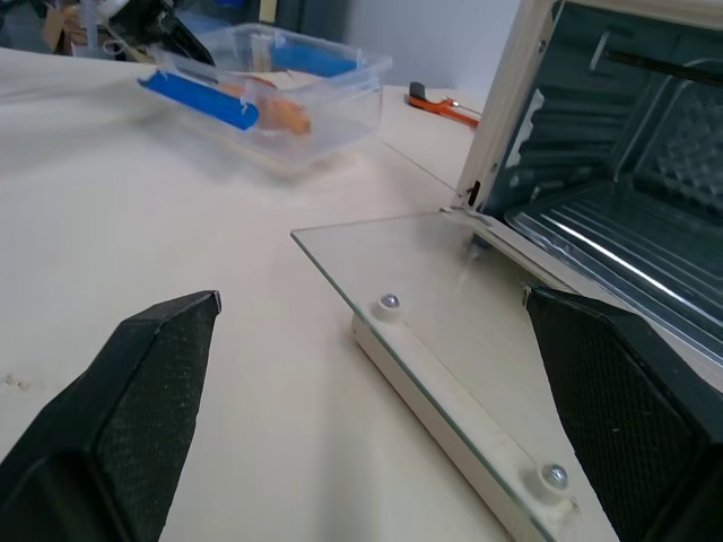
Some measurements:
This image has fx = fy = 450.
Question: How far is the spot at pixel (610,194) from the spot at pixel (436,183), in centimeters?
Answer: 16.0 cm

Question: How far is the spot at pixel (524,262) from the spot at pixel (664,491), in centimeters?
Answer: 23.0 cm

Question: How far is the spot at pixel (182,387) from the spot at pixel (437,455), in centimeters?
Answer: 14.5 cm

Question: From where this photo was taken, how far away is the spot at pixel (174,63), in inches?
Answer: 14.7 in

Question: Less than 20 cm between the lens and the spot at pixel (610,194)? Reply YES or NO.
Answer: NO

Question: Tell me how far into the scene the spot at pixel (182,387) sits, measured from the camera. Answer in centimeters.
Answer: 8.0 cm

